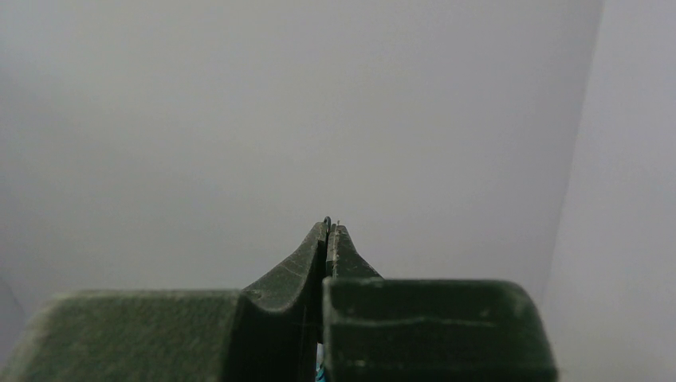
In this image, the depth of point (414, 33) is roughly 21.1in.
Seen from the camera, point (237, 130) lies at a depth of 24.1in.
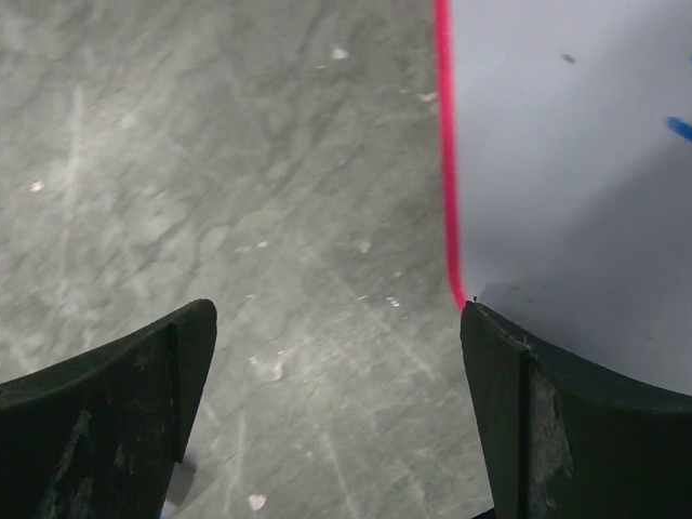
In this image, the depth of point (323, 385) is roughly 8.5in.
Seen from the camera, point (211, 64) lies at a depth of 6.8in.
